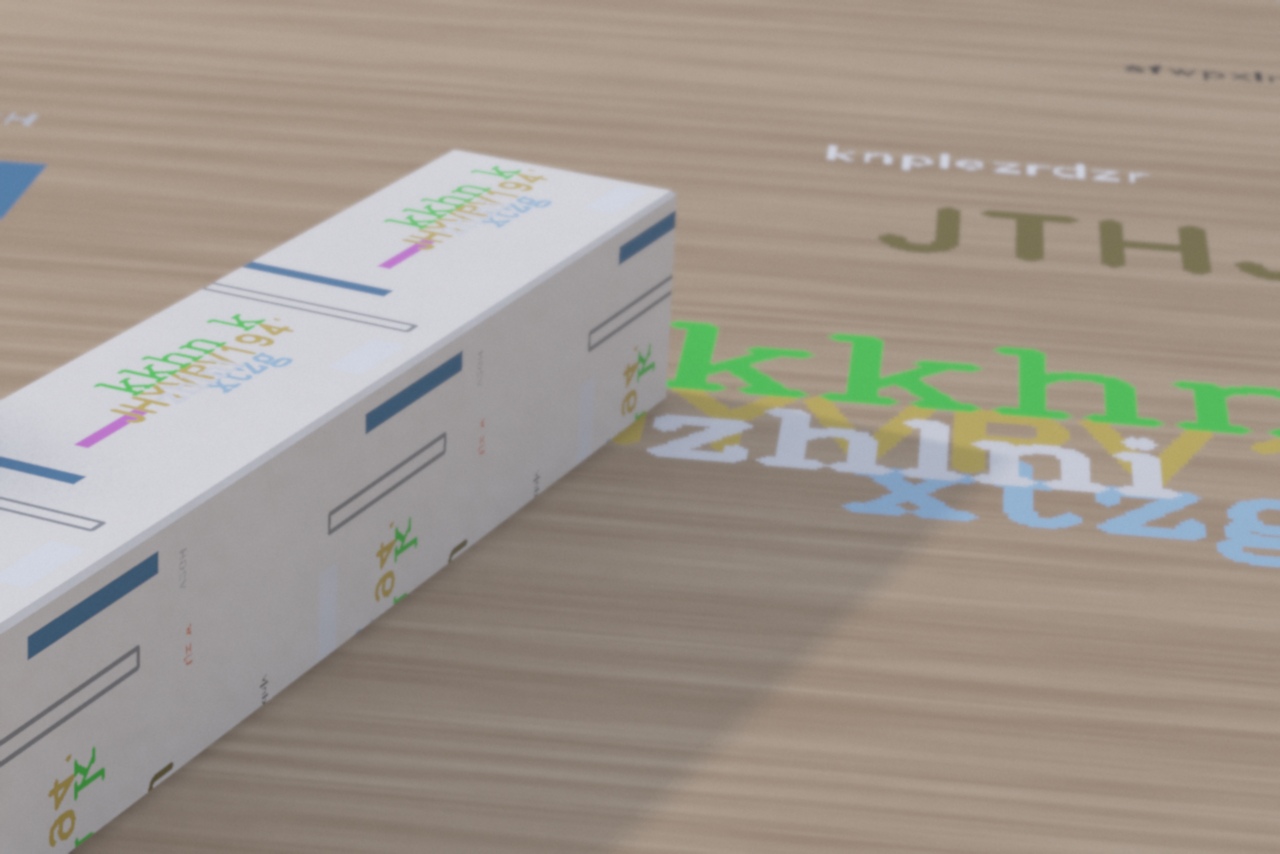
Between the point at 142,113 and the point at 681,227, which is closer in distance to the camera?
the point at 681,227

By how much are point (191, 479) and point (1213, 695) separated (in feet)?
0.489

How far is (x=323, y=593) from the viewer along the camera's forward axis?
1.643ft

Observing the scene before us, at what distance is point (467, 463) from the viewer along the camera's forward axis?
1.760 ft

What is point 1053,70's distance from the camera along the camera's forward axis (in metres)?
0.805

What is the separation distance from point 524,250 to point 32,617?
149 millimetres

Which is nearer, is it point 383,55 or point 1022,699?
point 1022,699

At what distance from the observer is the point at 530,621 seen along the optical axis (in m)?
0.522

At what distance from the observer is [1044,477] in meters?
0.582

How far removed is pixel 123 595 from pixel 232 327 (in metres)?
0.081

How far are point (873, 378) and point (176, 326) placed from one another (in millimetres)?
146

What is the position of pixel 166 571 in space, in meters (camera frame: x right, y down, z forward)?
(-0.060, 0.018, 0.458)

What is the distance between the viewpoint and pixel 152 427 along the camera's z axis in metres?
0.484

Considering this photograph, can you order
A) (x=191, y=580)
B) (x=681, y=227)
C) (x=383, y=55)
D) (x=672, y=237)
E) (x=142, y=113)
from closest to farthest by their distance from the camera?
(x=191, y=580) < (x=672, y=237) < (x=681, y=227) < (x=142, y=113) < (x=383, y=55)

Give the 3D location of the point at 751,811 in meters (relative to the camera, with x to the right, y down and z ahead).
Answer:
(0.015, 0.050, 0.470)

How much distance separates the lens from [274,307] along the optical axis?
0.530 meters

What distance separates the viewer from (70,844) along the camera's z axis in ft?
1.475

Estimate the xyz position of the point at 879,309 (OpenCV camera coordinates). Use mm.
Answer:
(44, -21, 653)

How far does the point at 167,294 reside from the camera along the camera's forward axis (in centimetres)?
64.2

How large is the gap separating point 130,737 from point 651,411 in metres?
0.163

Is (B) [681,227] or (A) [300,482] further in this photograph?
(B) [681,227]

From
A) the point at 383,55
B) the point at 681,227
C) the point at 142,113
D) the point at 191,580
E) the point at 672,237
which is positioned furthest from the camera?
the point at 383,55

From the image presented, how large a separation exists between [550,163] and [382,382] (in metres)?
0.224
